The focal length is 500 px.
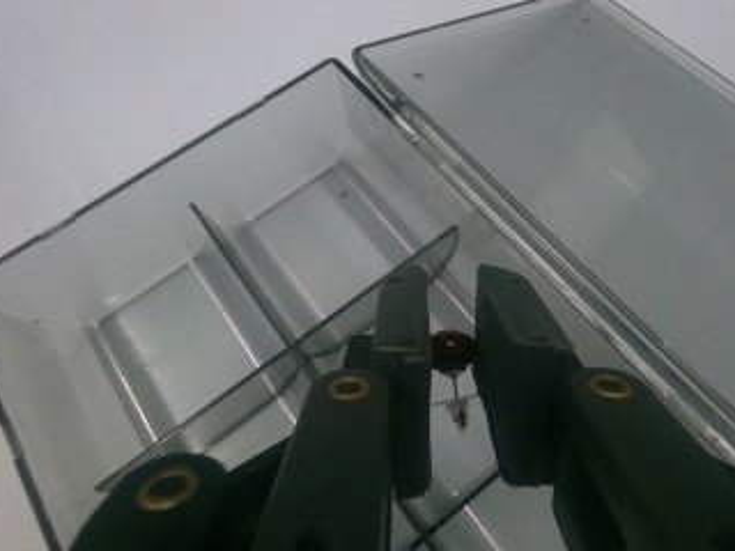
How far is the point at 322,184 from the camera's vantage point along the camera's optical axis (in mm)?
187

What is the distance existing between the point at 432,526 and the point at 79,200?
17.4 centimetres

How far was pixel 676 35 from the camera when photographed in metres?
0.197

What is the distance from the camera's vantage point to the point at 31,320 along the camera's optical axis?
15.7 centimetres

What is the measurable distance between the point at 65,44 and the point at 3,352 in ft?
0.551

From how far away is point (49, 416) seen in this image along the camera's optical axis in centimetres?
13.4

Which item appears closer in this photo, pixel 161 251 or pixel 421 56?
pixel 161 251

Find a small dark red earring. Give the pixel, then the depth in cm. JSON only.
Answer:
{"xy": [453, 347], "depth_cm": 8.9}

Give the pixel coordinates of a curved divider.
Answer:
[290,345]

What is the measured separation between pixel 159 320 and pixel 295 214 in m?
0.059

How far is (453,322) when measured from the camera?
15.9 centimetres

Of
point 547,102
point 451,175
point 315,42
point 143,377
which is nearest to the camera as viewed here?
point 451,175

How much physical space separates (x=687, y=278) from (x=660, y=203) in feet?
0.095

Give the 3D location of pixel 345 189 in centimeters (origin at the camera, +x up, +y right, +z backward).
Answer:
(3.2, -0.8, -18.5)

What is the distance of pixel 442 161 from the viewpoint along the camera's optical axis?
0.439 feet

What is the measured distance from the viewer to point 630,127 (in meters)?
0.180

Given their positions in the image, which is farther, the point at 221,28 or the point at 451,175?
the point at 221,28

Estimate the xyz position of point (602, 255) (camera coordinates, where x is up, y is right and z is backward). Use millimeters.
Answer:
(7, 79, -163)

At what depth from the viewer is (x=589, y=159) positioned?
0.178m
